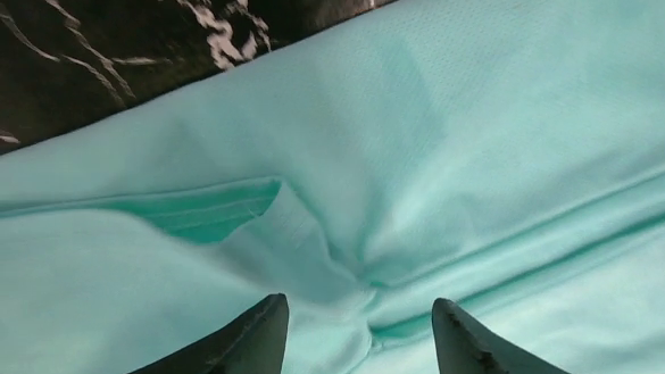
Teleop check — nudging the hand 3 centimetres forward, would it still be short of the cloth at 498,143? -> yes
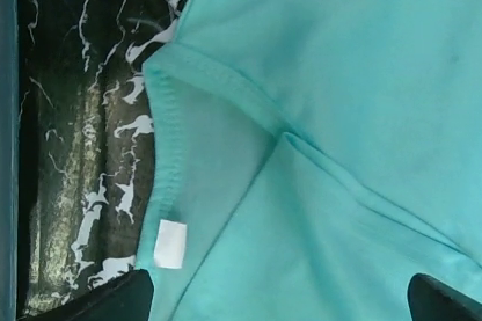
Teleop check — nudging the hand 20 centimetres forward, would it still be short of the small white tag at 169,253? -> no
